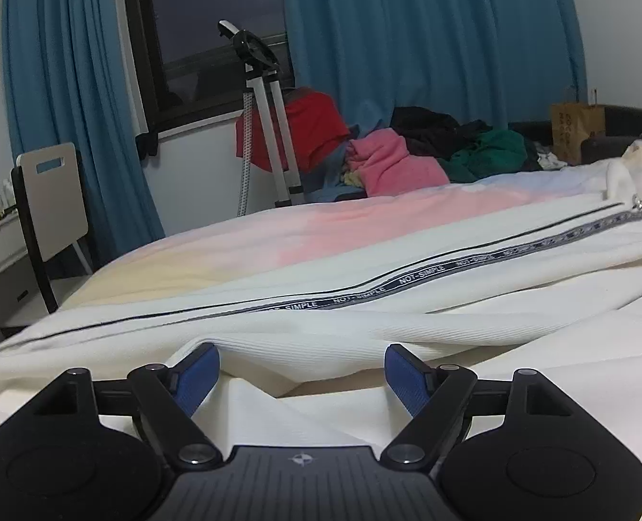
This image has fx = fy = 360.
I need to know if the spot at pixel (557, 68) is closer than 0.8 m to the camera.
nope

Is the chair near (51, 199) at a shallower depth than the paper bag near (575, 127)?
yep

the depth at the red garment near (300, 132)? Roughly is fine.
It's roughly 1.2 m from the lens.

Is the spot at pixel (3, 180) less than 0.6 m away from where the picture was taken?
nope

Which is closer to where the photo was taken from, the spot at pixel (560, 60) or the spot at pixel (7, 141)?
Looks like the spot at pixel (7, 141).

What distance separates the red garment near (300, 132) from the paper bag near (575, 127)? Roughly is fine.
Best guess: 1.3 m.

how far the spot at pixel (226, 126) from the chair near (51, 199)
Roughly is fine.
Straight line: 0.9 m.

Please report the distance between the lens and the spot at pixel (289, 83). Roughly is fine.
Roughly 1.5 m from the viewpoint.

